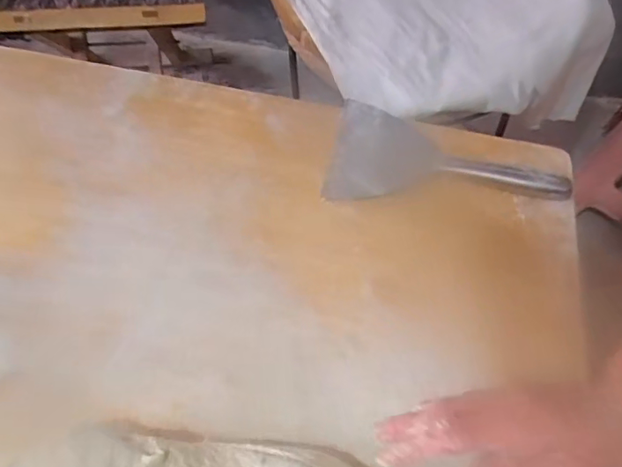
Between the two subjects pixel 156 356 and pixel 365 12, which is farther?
pixel 365 12

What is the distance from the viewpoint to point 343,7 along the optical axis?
27.16 inches

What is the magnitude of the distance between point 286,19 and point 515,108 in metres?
0.307

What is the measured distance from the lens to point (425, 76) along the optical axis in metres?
0.655

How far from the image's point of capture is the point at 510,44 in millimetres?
694

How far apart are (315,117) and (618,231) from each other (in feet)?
2.396

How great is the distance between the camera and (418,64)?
2.181 ft

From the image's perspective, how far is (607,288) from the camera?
0.988 meters

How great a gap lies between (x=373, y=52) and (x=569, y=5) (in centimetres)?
29.5

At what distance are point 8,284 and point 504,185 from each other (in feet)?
1.437

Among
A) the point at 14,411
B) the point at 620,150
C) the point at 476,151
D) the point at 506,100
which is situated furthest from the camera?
the point at 620,150

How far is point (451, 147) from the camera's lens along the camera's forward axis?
1.797 ft

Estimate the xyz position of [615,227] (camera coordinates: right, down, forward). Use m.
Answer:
(0.558, -0.011, 1.019)

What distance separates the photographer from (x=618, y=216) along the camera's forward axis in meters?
1.022

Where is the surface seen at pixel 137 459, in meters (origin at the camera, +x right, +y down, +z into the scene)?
(-0.104, 0.135, 0.333)

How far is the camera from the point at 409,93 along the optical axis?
643 mm

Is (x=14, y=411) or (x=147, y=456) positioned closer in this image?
(x=147, y=456)

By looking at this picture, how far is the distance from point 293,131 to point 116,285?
22.1 centimetres

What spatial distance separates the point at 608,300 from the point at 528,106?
478 millimetres

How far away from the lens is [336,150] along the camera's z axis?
540 mm

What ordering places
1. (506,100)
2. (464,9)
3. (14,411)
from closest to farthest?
(14,411) → (506,100) → (464,9)

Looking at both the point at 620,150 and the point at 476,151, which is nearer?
the point at 476,151

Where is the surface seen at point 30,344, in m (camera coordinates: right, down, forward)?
(-0.206, 0.082, 0.409)
